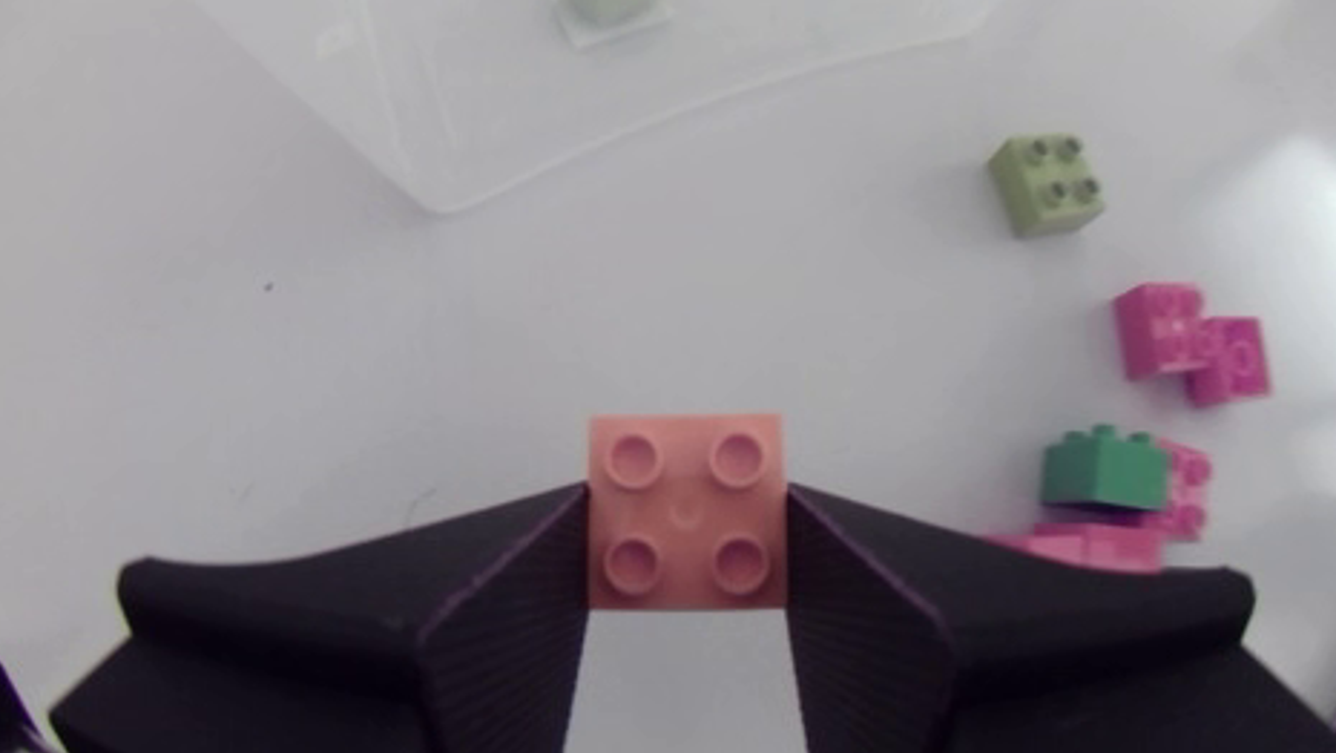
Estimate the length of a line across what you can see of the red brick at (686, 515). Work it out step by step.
Physical size ≈ 3.1 cm
Opposite edges: (686, 415), (686, 610)
Size in pixels = 610 - 415 = 195 px
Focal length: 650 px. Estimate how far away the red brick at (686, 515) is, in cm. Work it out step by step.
Depth = focal length · physical size / size in pixels = 650 · 3.1 / 195 = 10.3 cm
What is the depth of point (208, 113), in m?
0.21
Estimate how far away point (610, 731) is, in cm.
15.9
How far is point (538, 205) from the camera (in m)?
0.20
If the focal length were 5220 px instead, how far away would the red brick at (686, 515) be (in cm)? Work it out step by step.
Depth = focal length · physical size / size in pixels = 5220 · 3.1 / 195 = 83.0 cm
